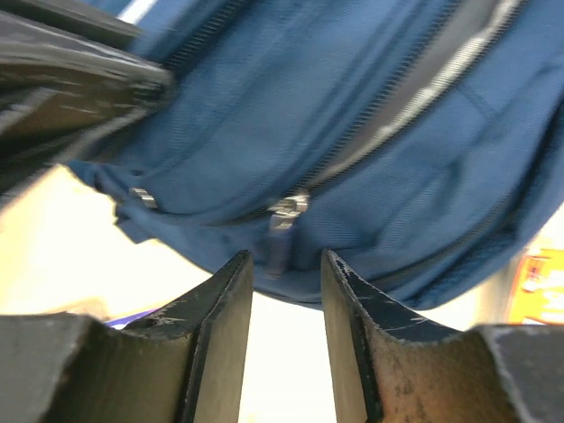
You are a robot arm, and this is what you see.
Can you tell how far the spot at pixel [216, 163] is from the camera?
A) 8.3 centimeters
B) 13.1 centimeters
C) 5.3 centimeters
B) 13.1 centimeters
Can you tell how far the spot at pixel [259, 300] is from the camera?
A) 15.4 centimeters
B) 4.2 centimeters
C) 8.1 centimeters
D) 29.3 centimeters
D) 29.3 centimeters
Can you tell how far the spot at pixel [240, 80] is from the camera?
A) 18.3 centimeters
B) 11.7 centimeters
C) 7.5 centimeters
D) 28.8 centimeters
B) 11.7 centimeters
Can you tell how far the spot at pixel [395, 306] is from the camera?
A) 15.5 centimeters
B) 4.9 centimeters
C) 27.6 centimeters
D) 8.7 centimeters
D) 8.7 centimeters
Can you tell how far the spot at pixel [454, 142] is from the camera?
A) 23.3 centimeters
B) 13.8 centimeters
B) 13.8 centimeters
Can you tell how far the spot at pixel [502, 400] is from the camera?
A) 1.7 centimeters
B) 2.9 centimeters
B) 2.9 centimeters
